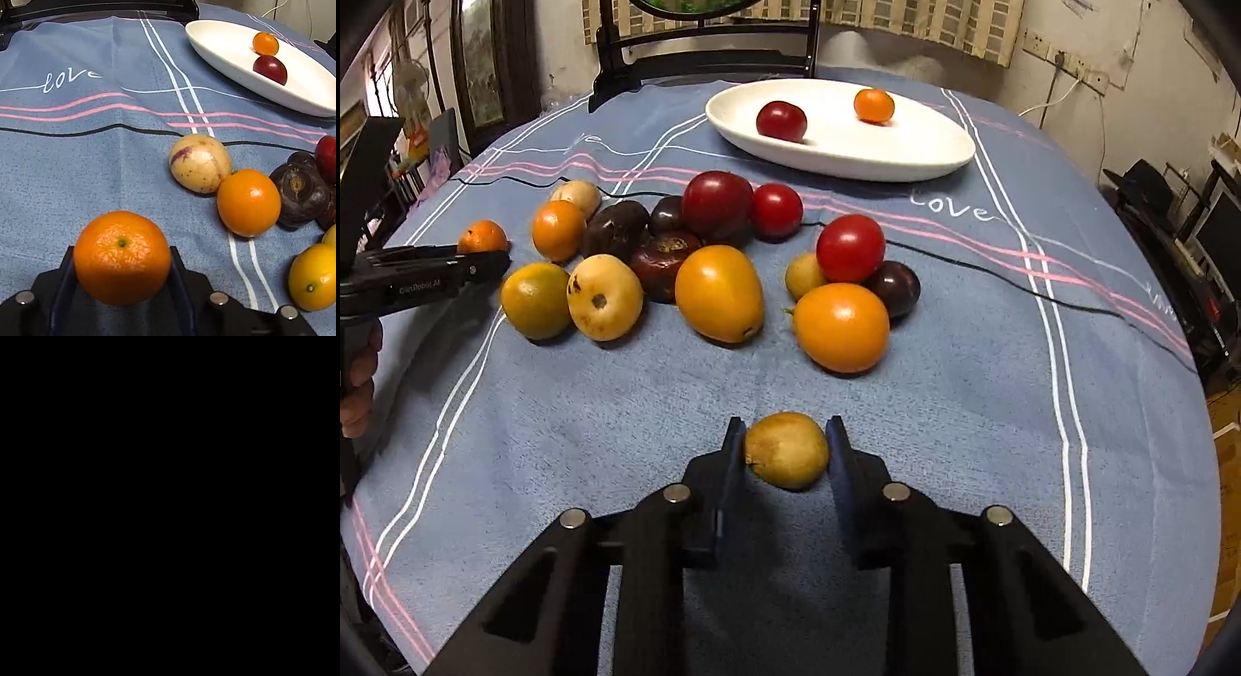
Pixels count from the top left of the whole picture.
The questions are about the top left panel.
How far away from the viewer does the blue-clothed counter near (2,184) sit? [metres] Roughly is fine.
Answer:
Roughly 0.13 metres from the viewpoint.
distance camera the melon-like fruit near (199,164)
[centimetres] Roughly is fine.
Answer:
Approximately 14 centimetres.
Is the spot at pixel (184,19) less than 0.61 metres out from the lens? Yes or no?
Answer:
Yes.
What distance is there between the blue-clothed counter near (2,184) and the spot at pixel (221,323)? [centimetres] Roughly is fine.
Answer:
Roughly 15 centimetres in a straight line.
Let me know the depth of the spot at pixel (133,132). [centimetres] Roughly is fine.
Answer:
About 17 centimetres.
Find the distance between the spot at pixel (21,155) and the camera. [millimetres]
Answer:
Its depth is about 150 millimetres.
